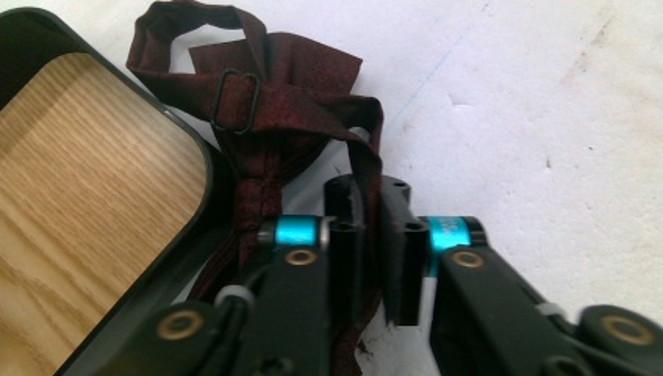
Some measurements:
Query: distance the spot at <563, 126> and the wood-bottomed tray located at <69, 195>
Answer in mm.
Result: 172 millimetres
Query: what depth is the spot at <573, 289> at
Answer in mm.
Result: 106 millimetres
Query: How far is the spot at <573, 289> away from the spot at <32, 162>, in mm?
Result: 188 millimetres
Query: Could you work out the distance between the spot at <55, 41> and the spot at <555, 315>, in mm?
Result: 165 millimetres
